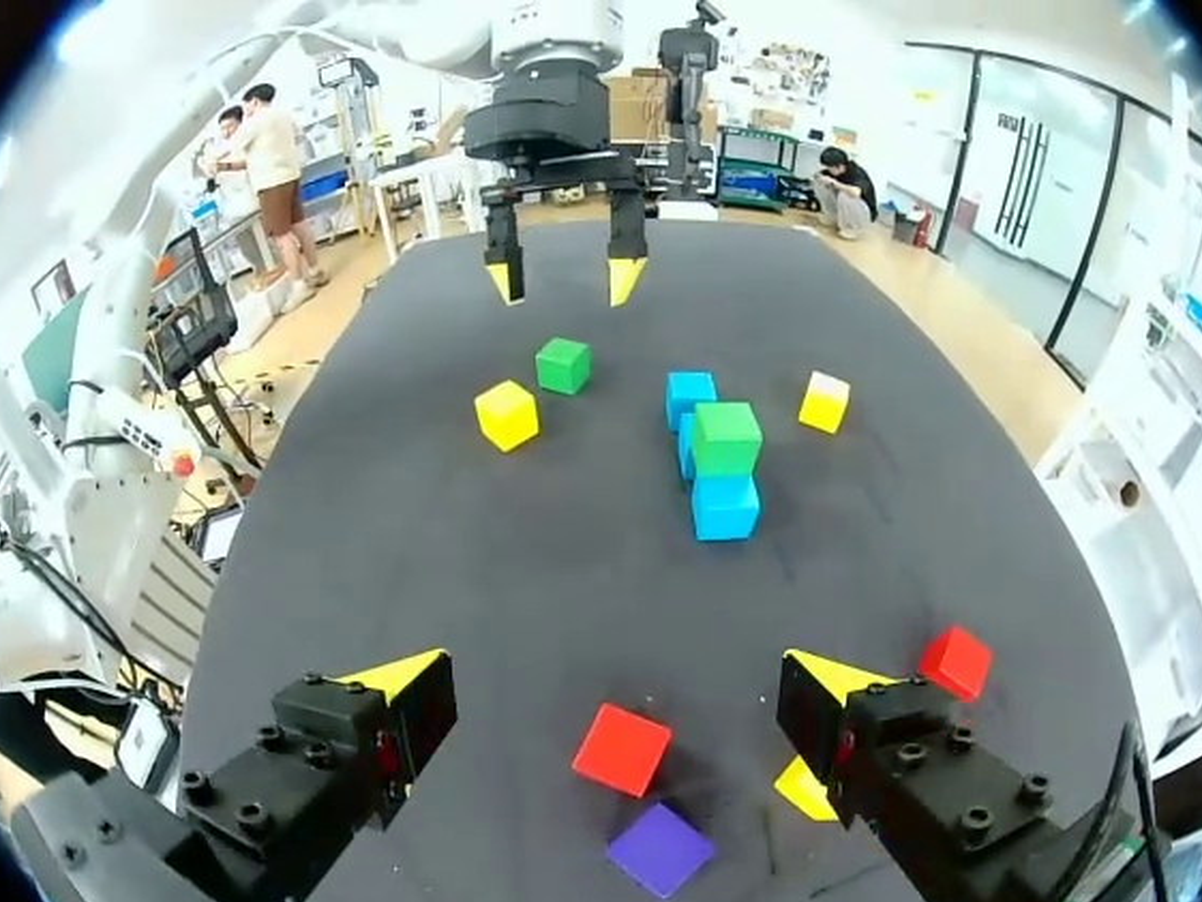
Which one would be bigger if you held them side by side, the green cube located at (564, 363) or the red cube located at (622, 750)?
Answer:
The green cube
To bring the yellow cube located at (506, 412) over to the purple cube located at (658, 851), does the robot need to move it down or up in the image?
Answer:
Down
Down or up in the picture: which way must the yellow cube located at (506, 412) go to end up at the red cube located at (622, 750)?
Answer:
Down
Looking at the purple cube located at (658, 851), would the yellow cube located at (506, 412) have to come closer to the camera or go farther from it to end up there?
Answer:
Closer
